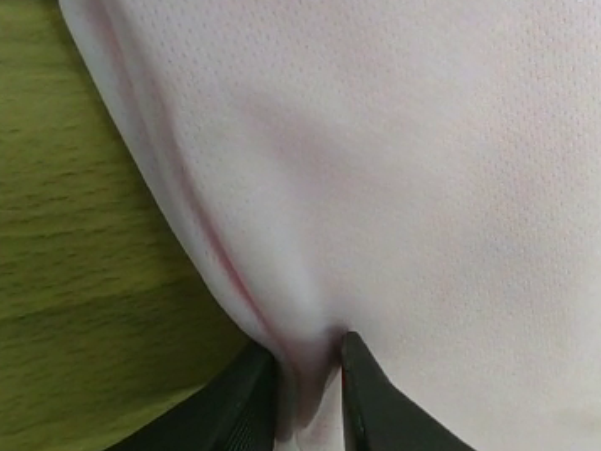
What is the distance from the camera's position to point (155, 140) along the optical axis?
12.0 cm

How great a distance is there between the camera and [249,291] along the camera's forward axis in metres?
0.13

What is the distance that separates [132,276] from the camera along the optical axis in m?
0.13

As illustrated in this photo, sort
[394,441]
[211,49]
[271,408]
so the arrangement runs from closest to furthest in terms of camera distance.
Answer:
[394,441] < [211,49] < [271,408]

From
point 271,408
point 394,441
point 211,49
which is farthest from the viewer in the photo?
point 271,408

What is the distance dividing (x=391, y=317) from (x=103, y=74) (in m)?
0.07

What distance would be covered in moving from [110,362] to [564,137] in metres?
0.10

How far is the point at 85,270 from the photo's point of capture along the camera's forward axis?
12.9 centimetres

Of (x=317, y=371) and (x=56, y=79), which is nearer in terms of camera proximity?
(x=56, y=79)

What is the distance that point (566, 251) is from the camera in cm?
14.5

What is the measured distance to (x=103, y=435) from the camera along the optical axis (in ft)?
0.47

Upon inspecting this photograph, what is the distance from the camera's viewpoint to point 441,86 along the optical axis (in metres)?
0.12

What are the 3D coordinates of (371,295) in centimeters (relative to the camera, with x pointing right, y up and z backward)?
(1.5, -1.4, -13.5)

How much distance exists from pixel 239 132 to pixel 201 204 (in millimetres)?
17

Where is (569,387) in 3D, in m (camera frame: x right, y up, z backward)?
(0.069, -0.041, -0.163)

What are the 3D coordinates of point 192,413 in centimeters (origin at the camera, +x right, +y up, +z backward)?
(-1.6, -2.7, -9.5)

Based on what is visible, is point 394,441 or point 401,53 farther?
point 401,53

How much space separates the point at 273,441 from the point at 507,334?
0.06 meters

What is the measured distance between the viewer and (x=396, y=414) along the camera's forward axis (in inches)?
3.65

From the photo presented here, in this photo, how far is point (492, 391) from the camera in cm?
15.7

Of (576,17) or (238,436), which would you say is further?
(576,17)

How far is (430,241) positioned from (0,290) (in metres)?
0.08

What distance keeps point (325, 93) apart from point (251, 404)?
0.172 ft
